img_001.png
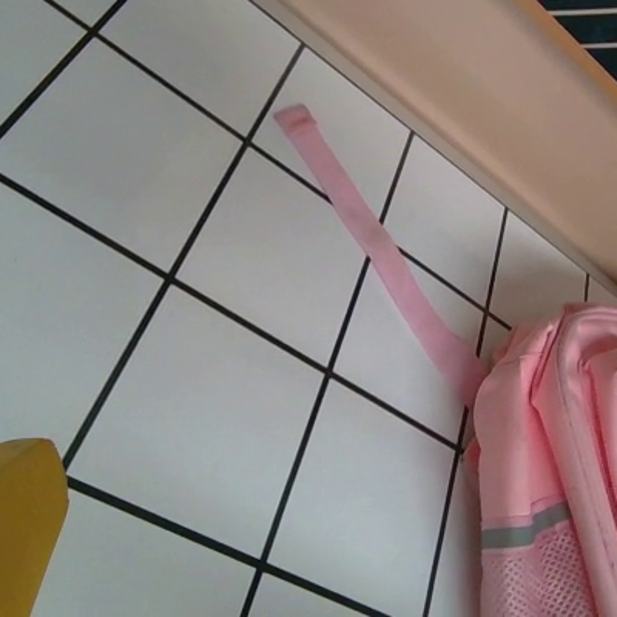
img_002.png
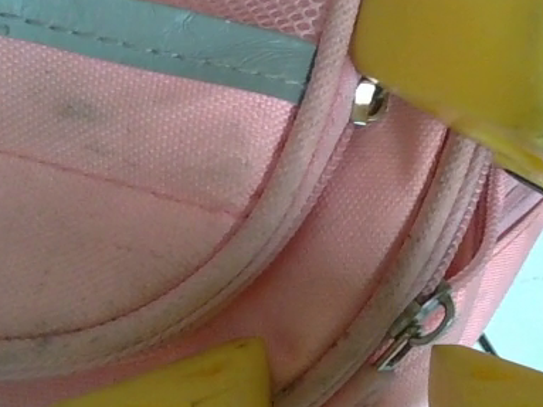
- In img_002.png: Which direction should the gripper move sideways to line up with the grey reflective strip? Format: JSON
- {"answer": "left"}
